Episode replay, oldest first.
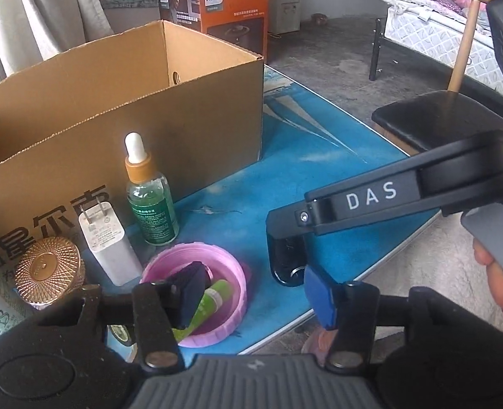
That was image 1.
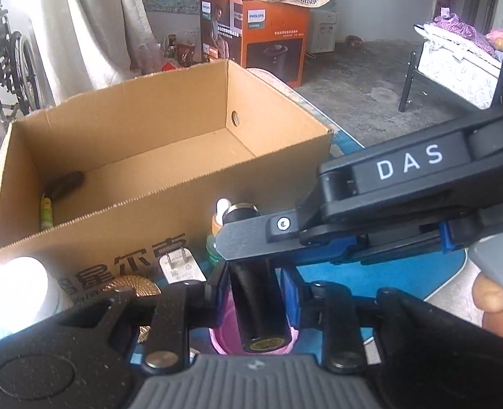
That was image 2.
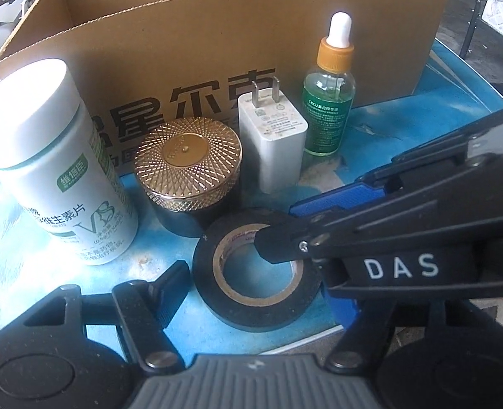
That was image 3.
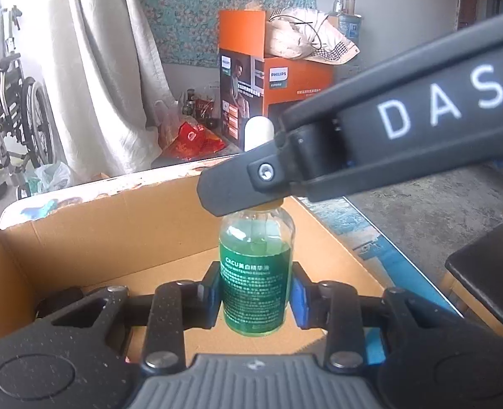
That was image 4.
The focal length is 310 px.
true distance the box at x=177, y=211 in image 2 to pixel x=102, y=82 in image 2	1254 millimetres
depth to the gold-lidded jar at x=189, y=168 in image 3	153 millimetres
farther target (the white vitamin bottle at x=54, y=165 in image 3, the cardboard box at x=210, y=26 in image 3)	The cardboard box
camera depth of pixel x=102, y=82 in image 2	1199 millimetres
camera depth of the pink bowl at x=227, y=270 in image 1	217 millimetres
